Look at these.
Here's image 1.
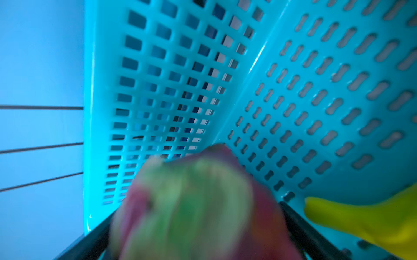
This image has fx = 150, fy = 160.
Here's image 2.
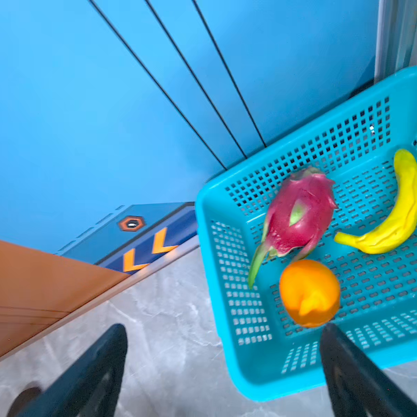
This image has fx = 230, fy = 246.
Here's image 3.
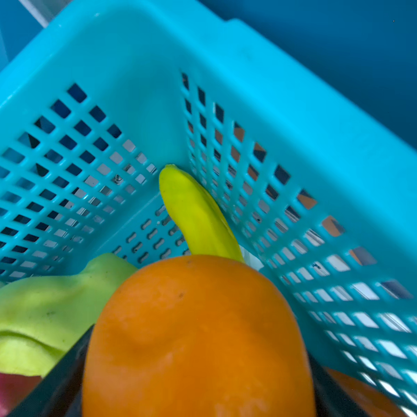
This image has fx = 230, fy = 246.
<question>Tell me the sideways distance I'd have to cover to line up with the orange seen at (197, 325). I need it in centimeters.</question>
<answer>0.3 cm to the right, approximately.</answer>
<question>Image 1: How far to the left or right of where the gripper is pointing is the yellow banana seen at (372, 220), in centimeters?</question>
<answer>My estimate is 7.7 cm to the right.</answer>
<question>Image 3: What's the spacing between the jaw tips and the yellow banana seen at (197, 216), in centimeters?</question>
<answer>I estimate 6.5 cm.</answer>
